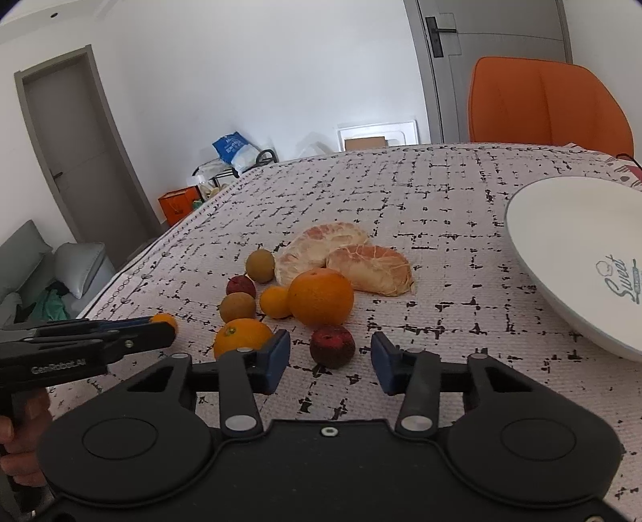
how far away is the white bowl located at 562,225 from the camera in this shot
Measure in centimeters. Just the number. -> 19.2
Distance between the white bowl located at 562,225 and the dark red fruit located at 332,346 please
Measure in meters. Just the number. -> 0.208
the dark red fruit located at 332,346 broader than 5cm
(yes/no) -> No
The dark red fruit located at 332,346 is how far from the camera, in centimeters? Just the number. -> 16.2
